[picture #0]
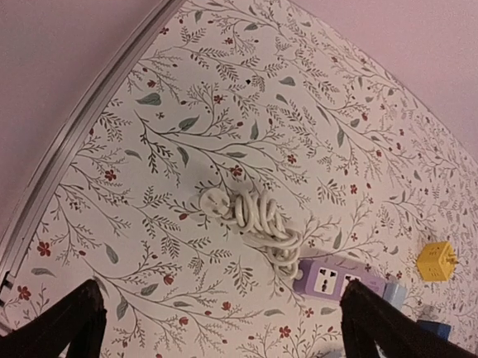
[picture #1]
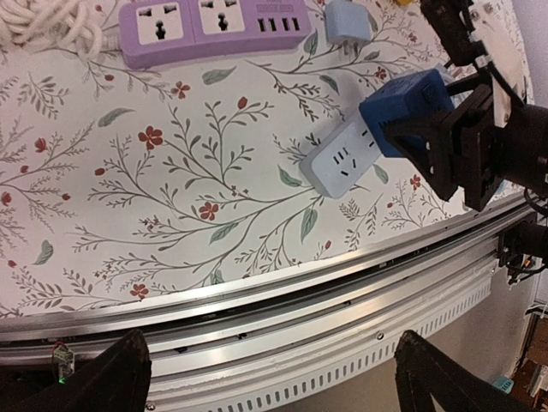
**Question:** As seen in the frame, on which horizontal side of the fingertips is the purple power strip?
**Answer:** Left.

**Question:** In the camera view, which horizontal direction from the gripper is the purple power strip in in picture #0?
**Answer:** Right.

